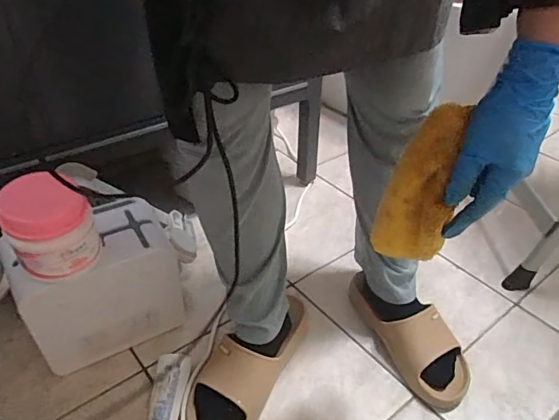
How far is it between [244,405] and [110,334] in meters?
0.23

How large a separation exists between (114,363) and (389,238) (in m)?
0.50

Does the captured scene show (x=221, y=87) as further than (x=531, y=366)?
No

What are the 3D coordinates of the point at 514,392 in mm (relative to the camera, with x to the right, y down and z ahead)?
(372, 288, 689)

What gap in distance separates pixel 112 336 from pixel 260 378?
0.768 feet

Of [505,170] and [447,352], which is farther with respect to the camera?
[447,352]

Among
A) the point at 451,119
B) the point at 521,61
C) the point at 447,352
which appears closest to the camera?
the point at 521,61

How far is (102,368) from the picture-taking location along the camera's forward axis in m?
0.71

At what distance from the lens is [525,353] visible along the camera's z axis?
29.42 inches

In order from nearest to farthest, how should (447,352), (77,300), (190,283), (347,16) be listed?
(347,16)
(77,300)
(447,352)
(190,283)

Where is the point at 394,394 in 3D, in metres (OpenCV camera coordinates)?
(0.177, 0.282, 0.677)

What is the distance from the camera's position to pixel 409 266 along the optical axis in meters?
0.72

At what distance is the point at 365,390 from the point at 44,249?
0.49 metres

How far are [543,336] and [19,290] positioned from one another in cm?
83.1

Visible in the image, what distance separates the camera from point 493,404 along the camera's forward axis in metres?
0.67

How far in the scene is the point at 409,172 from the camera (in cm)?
42.4

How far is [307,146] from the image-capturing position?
1067mm

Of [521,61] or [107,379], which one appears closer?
[521,61]

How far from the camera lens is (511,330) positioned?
780 millimetres

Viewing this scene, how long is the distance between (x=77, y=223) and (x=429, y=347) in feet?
1.74

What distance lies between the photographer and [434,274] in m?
0.91

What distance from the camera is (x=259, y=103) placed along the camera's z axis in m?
0.51

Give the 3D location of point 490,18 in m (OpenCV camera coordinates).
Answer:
(0.169, -0.152, 0.365)
